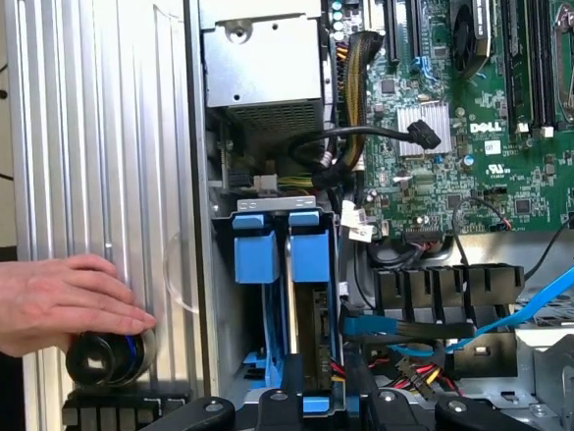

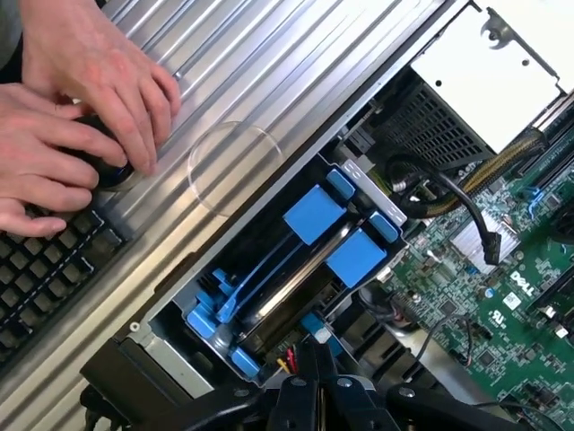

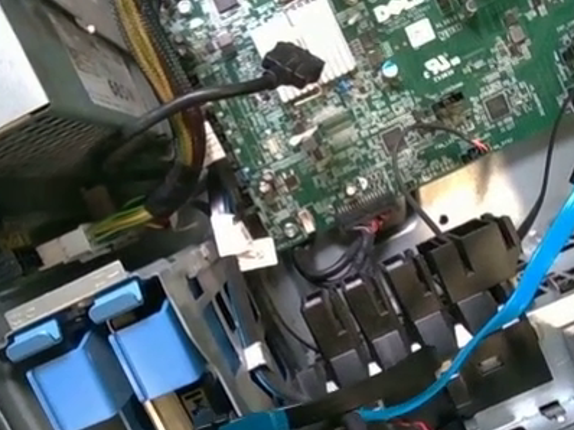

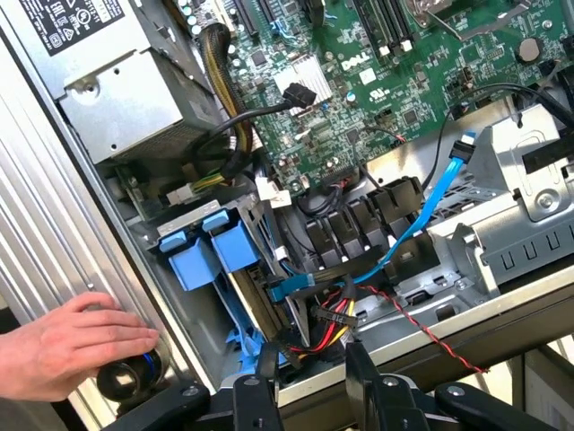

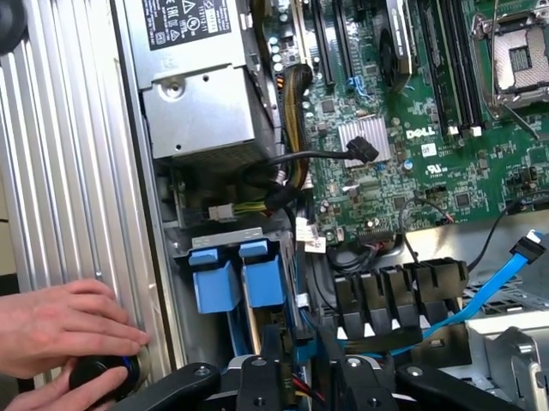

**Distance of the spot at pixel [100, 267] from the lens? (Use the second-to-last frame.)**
40.9 centimeters

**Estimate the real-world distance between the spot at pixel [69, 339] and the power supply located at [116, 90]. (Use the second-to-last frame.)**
26.9 centimeters

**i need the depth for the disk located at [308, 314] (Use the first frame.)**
22.1 centimeters

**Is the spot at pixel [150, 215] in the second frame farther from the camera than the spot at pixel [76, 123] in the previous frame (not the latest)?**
yes

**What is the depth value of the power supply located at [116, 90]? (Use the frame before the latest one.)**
20.8 centimeters

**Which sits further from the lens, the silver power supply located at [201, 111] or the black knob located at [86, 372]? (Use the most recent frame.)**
the black knob

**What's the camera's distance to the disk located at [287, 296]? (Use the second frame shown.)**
19.5 centimeters

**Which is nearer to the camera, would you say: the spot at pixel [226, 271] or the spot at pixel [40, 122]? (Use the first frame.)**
the spot at pixel [226, 271]

